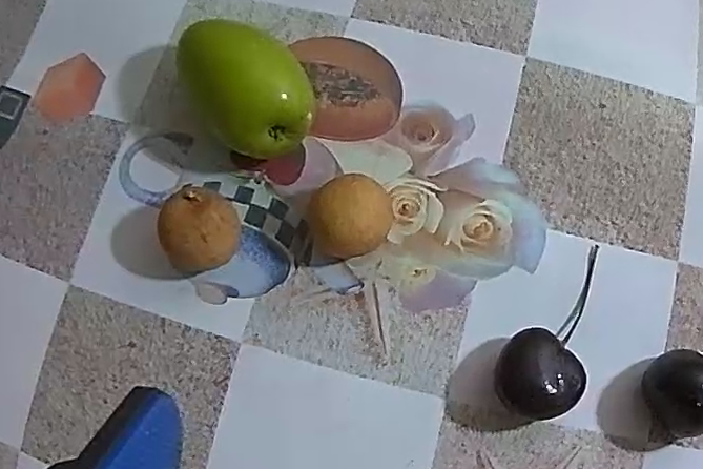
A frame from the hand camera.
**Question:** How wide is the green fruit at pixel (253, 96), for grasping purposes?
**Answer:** 3.4 centimeters

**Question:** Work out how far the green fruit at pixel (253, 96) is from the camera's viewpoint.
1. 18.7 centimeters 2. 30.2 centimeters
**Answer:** 1

